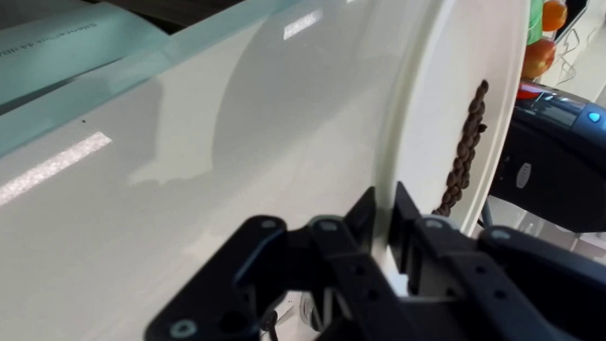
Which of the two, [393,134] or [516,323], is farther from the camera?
[393,134]

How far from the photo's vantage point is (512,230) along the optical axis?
121 mm

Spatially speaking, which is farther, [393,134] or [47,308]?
[47,308]

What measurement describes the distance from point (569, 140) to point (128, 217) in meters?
0.478

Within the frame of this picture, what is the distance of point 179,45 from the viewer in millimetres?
241

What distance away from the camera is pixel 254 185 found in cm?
30.7

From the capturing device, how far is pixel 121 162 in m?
0.220

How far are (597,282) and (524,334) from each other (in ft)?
0.131

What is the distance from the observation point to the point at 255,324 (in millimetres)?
89

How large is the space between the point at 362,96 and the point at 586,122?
0.301 meters

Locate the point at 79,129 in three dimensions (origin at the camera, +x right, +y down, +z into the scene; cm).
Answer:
(-10.9, -2.0, 19.7)

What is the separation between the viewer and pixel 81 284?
229 millimetres

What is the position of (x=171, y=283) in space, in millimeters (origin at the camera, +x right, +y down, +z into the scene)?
(-92, 79, 282)

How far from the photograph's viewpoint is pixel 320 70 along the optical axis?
314 mm

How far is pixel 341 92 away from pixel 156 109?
171mm

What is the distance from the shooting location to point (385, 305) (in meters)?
0.083

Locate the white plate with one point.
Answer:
[444,95]

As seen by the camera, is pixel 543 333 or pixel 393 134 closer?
pixel 543 333
